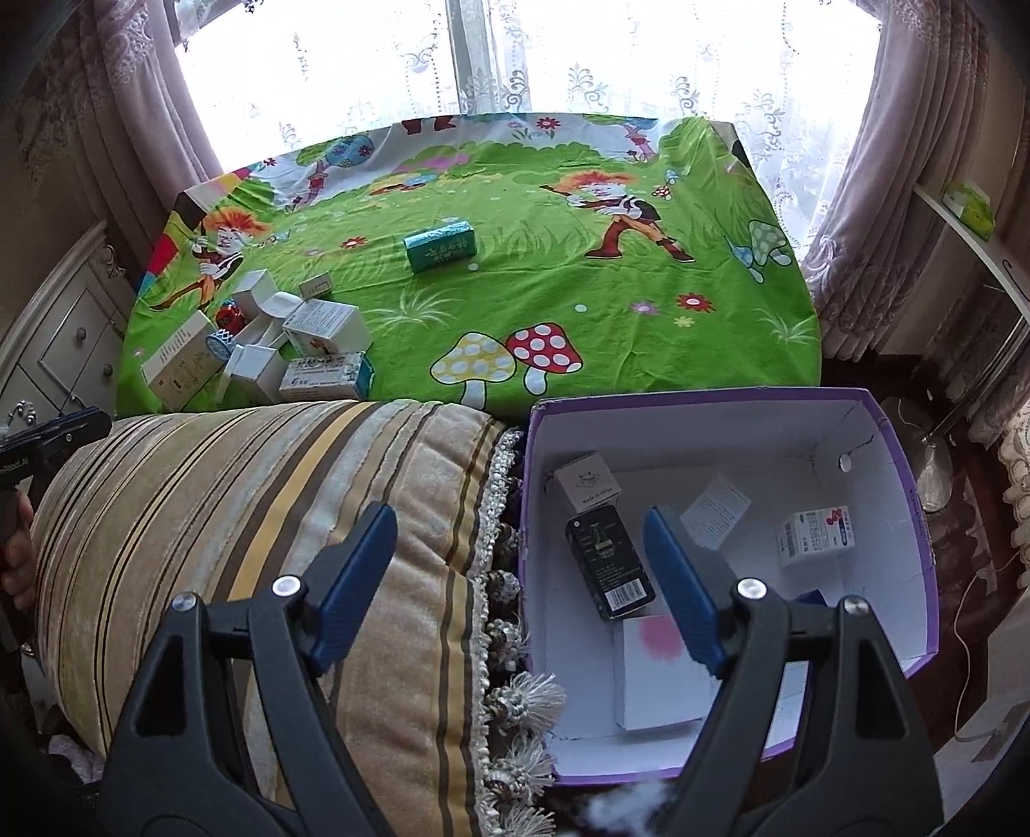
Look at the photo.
> For this photo, is the barcode near column 626, row 595 or the small grey cube box near column 588, row 480 closer to the camera? Answer in a sentence.
Between the small grey cube box near column 588, row 480 and the barcode near column 626, row 595, the nearer to the camera turns out to be the barcode.
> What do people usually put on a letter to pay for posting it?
A postage stamp
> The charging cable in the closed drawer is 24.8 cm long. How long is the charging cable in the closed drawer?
24.8 cm
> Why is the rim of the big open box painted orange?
It's purple, not orange.
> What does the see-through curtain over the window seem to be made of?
It looks like a thin, sheer fabric with an embroidered pattern.
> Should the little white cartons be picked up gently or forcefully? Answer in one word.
Gently
